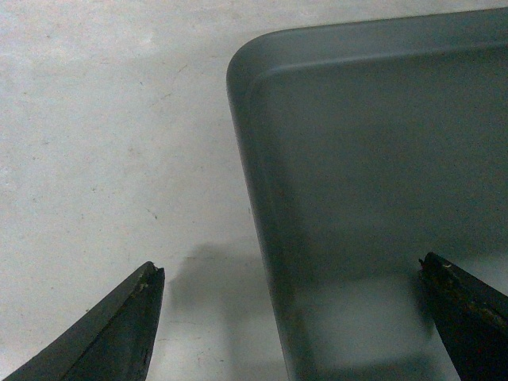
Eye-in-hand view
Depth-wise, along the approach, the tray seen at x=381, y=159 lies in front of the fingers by 1.7 inches.
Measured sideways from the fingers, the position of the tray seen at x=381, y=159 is 1.6 inches to the right.
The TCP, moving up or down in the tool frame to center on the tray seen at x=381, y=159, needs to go 0.7 inches up.
